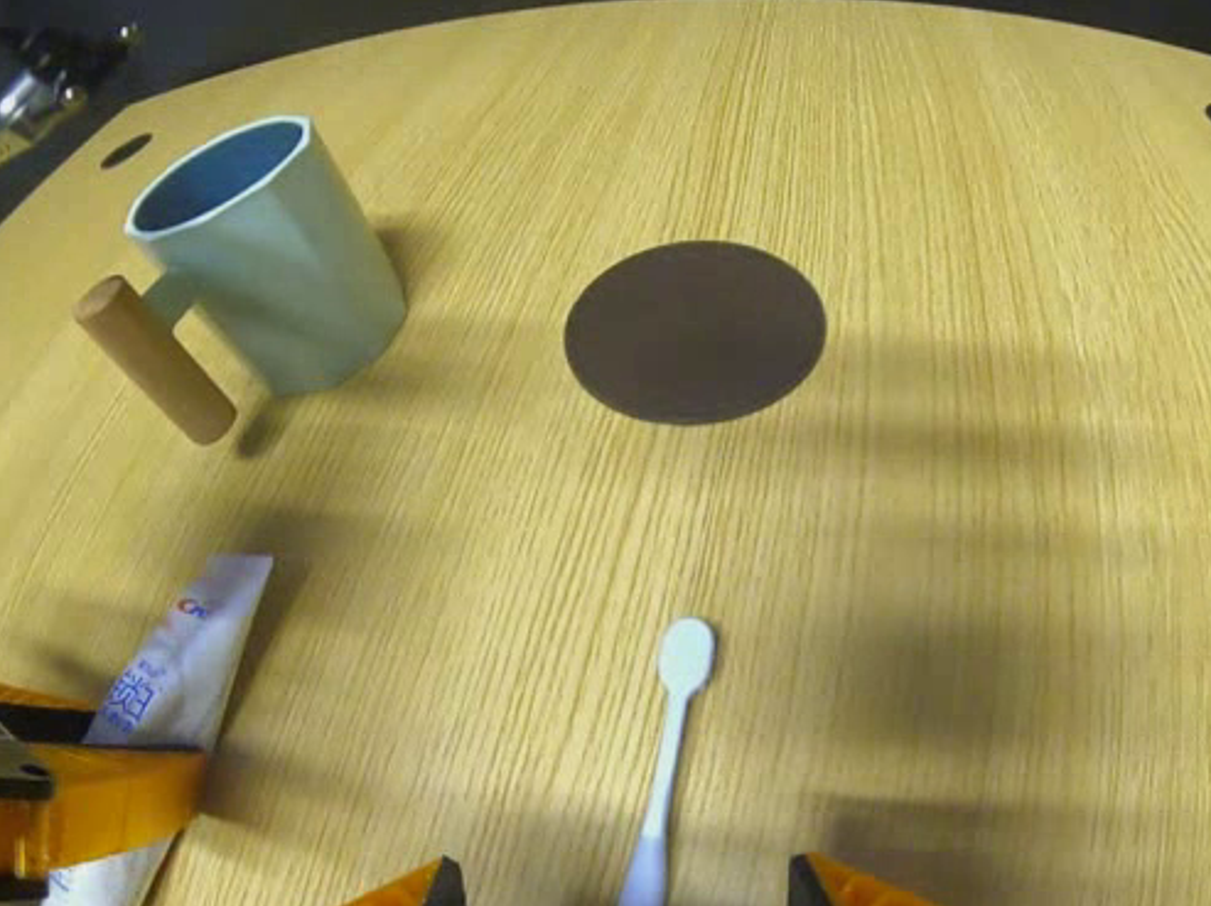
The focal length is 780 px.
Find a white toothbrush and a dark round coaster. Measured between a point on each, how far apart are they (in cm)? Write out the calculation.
White toothbrush: at (681, 661), depth ≈ 19.1 cm
Dark round coaster: at (703, 317), depth ≈ 24.9 cm
Offset in the image plane ≈ 11.9 cm
Depth offset = 24.9 - 19.1 = 5.8 cm
Distance = sqrt(offset in the image plane^2 + depth offset^2) = sqrt(11.9^2 + 5.8^2) = 13.2 cm
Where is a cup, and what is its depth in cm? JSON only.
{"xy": [244, 214], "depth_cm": 19.8}
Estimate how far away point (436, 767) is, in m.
0.193
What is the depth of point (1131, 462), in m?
0.196
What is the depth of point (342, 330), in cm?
25.3
